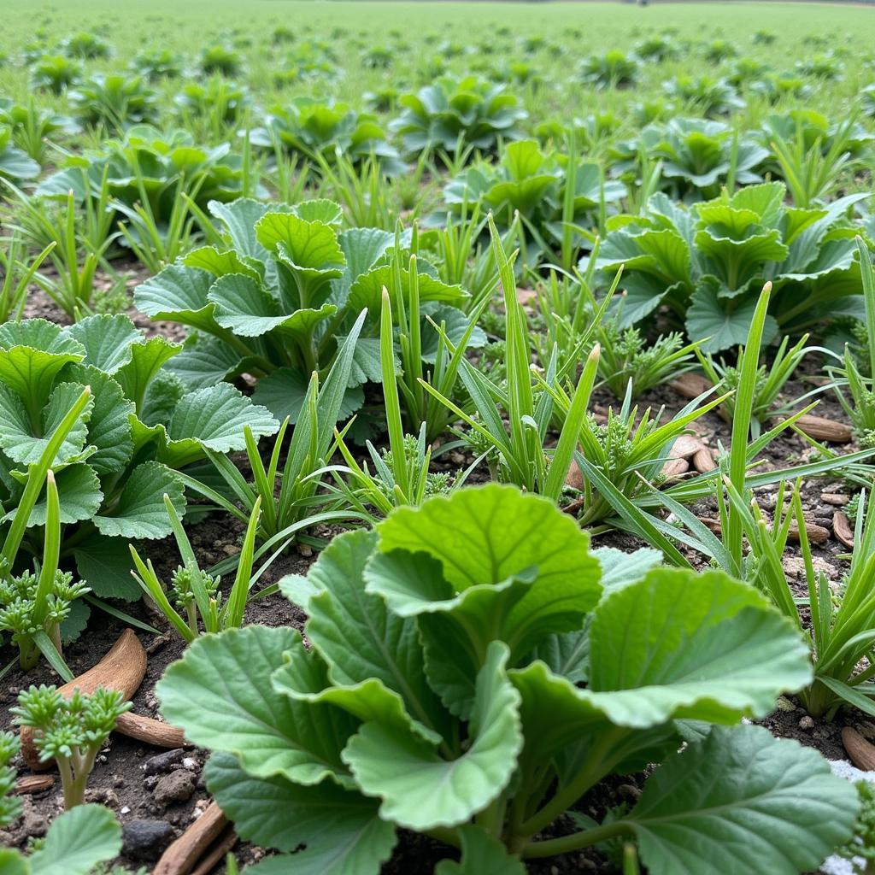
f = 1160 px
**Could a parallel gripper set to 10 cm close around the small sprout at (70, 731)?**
yes

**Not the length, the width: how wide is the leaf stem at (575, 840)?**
Approximately 0.8 cm.

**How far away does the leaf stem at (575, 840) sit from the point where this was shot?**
About 50.4 cm.

